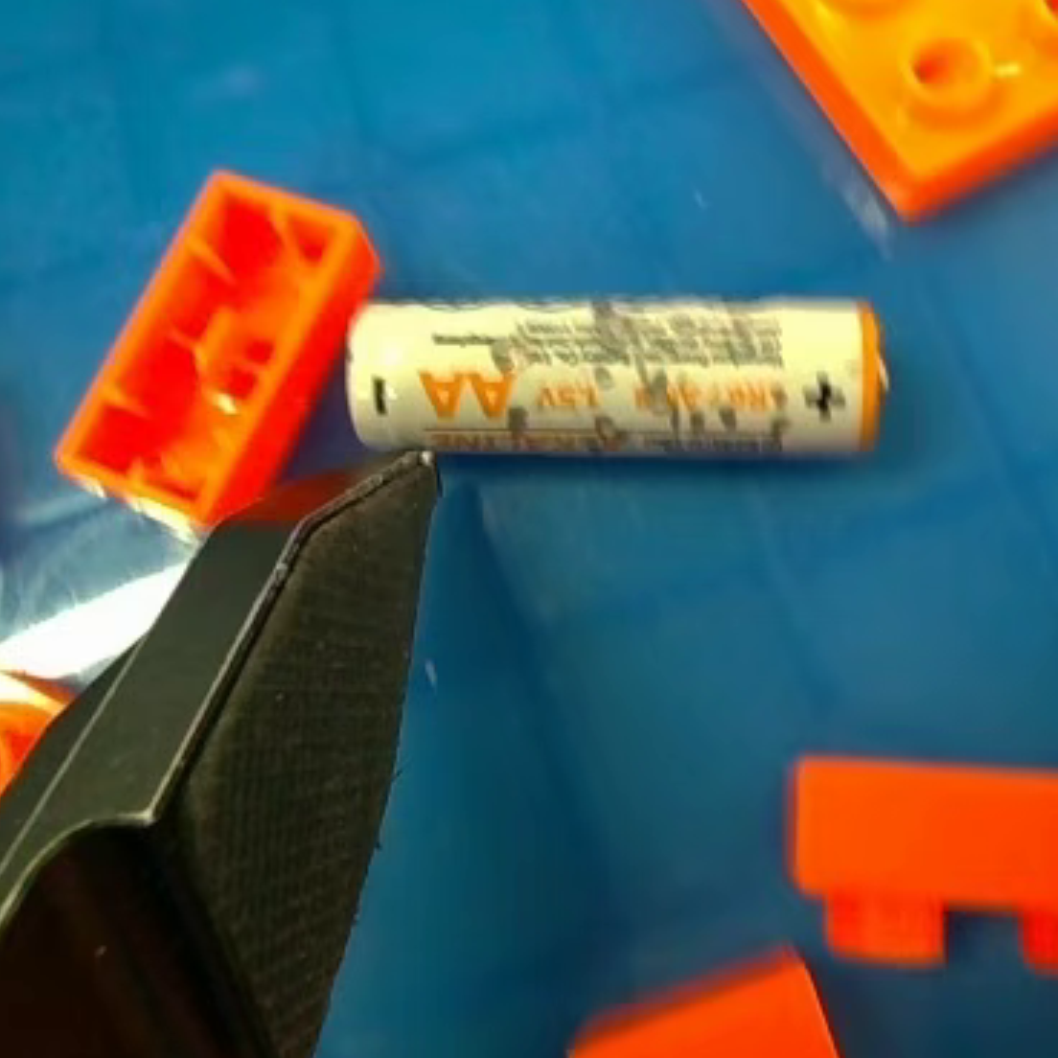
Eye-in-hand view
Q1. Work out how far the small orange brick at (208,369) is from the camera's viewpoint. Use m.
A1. 0.109 m

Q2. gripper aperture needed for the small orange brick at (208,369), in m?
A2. 0.019 m

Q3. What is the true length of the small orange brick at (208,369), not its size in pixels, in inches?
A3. 1.3 in

